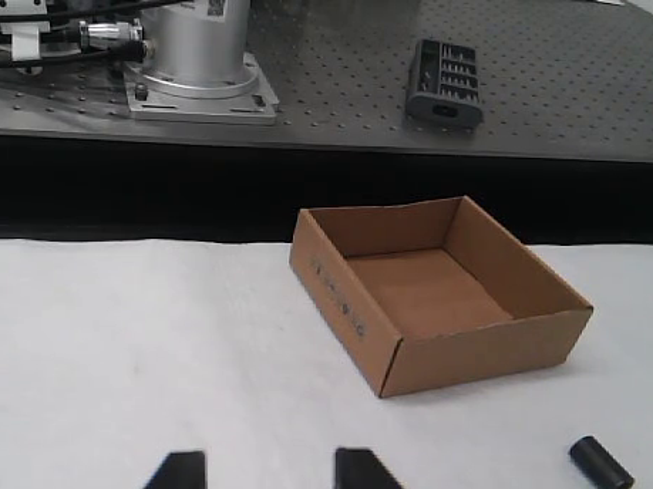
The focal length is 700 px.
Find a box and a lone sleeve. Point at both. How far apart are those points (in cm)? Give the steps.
Box: pixel (487, 356), depth ~ 45.0 cm
Lone sleeve: pixel (601, 466), depth ~ 40.5 cm
Gap across the image ~ 7.8 cm
Depth gap = 45.0 - 40.5 = 4.5 cm
Straight-line distance = sqrt(gap across the image**2 + depth gap**2) = sqrt(7.8**2 + 4.5**2) = 9.0 cm
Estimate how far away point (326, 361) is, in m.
0.462
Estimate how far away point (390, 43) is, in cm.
83.2
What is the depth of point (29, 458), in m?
0.371
